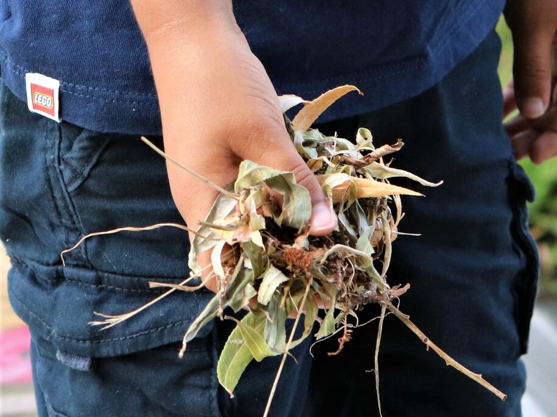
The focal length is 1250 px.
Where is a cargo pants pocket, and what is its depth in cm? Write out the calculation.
Pixel: (524, 251)
Opposite edges: (514, 160), (525, 352)
Span in pixels = √((525 - 514)² + (352 - 160)²) = 192 px
Actual span ≈ 10.7 cm
Distance from the camera = focal length · actual span / span in pixels = 1250 · 10.7 / 192 = 69.7 cm
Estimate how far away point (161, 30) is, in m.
0.491
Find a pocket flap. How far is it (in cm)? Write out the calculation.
Pixel: (93, 298)
Opposite edges: (10, 298), (210, 324)
Span in pixels = √((210 - 10)² + (324 - 298)²) = 202 px
Actual span ≈ 9.1 cm
Distance from the camera = focal length · actual span / span in pixels = 1250 · 9.1 / 202 = 56.3 cm
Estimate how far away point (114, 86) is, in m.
0.538
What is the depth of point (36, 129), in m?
0.558
